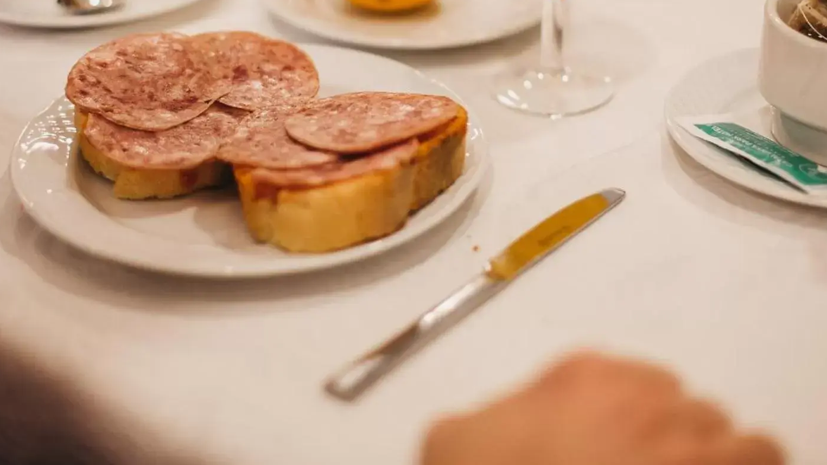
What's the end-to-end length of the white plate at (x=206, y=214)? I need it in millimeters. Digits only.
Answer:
200
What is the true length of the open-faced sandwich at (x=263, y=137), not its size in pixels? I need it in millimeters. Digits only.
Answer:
178
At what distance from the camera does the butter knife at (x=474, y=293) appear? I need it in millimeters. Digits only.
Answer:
728
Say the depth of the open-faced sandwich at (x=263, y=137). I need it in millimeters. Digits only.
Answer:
774
